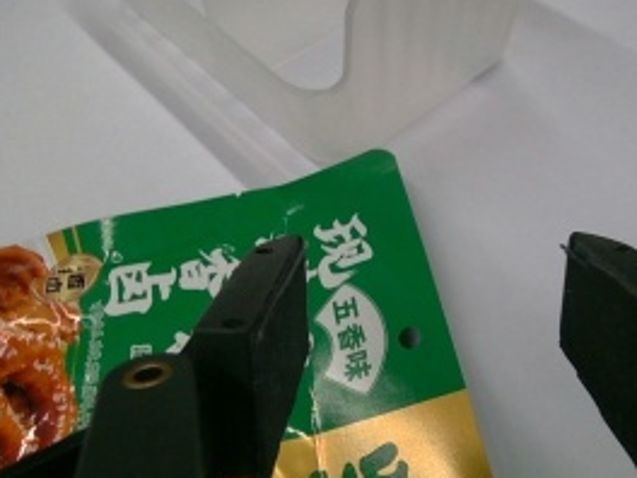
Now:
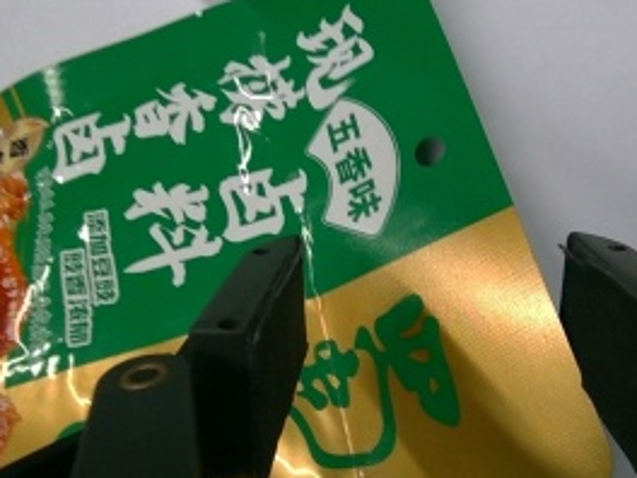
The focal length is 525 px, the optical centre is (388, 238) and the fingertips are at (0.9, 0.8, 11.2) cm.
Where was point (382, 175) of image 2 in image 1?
[373, 348]
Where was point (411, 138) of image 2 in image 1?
[396, 325]
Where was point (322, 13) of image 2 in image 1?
[336, 214]
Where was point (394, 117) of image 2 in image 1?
[385, 306]
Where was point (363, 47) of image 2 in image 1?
[365, 247]
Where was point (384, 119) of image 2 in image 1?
[377, 306]
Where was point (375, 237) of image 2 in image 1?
[364, 395]
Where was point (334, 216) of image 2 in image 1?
[333, 373]
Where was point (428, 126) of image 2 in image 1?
[409, 318]
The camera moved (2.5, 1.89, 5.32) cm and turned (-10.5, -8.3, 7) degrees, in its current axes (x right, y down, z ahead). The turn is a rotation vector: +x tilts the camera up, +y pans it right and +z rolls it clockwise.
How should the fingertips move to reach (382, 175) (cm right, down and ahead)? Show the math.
Same point in image 1: (373, 348)
Lens distortion: small
Corrected for the turn = (373, 348) rotated by (10.5, 8.3, -7) degrees = (456, 247)
Parallax in x = 456 - 382 = 74 px
Pixels from centre = 456 - 388 = 68 px
Depth = (focal length * move right - pixels from centre * move ahead) / parallax = (525 * 2.5 - 68 * 5.32) / 74 = (1312.5 - 361.76) / 74 = 950.74 / 74 = 12.8 cm
Right of the camera = (x - centre x) * depth / focal length = (382 - 388) * 12.8 / 525 = -0.1 cm
Down from the camera = (y - centre y) * depth / focal length = (175 - 238) * 12.8 / 525 = -1.5 cm
From the fingertips = (right, down, depth) - fingertips = (-0.1, -1.5, 12.8) - (0.9, 0.8, 11.2) = (-1.0, -2.3, 1.6) cm
Between the fingers? no
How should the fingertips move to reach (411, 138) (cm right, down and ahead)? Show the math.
Same point in image 1: (396, 325)
Lens distortion: small
Corrected for the turn = (396, 325) rotated by (10.5, 8.3, -7) degrees = (477, 222)
Parallax in y = 222 - 138 = 84 px
Pixels from centre = 222 - 238 = -16 px
Depth = (focal length * move down - pixels from centre * move ahead) / parallax = (525 * 1.89 - (-16) * 5.32) / 84 = (992.25 - (-85.12)) / 84 = 1077.37 / 84 = 12.8 cm
Right of the camera = (x - centre x) * depth / focal length = (411 - 388) * 12.8 / 525 = 0.6 cm
Down from the camera = (y - centre y) * depth / focal length = (138 - 238) * 12.8 / 525 = -2.4 cm
From the fingertips = (right, down, depth) - fingertips = (0.6, -2.4, 12.8) - (0.9, 0.8, 11.2) = (-0.3, -3.2, 1.6) cm
Between the fingers? no
